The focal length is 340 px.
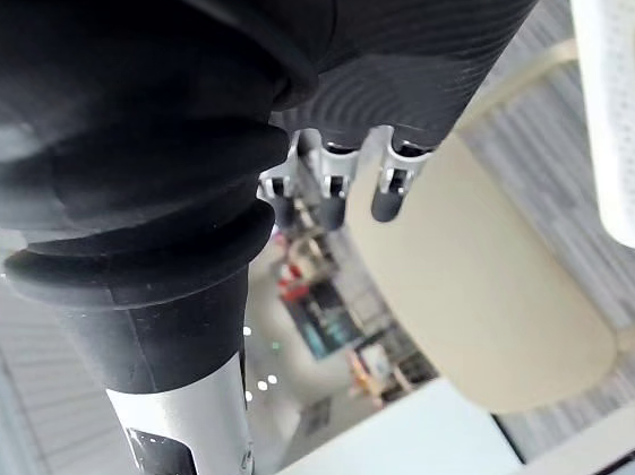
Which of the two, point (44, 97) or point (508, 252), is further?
point (508, 252)

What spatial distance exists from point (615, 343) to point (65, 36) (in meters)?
0.522

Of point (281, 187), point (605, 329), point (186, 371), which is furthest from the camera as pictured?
point (605, 329)

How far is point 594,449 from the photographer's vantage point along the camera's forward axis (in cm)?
42.8

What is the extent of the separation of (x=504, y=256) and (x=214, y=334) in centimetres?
46.8

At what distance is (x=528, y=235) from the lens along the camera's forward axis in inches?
17.46

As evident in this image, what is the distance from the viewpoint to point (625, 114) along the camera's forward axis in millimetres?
312

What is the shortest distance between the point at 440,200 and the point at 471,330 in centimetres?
18.5

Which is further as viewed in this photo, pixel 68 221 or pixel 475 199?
pixel 475 199

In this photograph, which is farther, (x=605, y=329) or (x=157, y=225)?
(x=605, y=329)

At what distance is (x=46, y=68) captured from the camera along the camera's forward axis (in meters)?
0.034

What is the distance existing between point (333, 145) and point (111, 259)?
0.315 feet

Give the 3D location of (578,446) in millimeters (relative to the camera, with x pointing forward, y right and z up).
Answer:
(447, 362, -289)

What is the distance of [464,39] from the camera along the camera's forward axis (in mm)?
68

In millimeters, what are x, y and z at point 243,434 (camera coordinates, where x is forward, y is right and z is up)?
(74, -17, -45)

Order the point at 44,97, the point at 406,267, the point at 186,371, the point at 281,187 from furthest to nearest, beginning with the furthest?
the point at 406,267 > the point at 281,187 > the point at 186,371 > the point at 44,97

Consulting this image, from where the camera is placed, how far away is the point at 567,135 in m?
0.717

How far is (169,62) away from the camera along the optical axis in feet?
0.129

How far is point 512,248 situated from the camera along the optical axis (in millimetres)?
446

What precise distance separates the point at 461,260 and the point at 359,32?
0.457m

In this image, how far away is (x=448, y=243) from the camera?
479 millimetres

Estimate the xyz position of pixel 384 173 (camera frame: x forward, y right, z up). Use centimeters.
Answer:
(16.1, 3.1, 2.9)
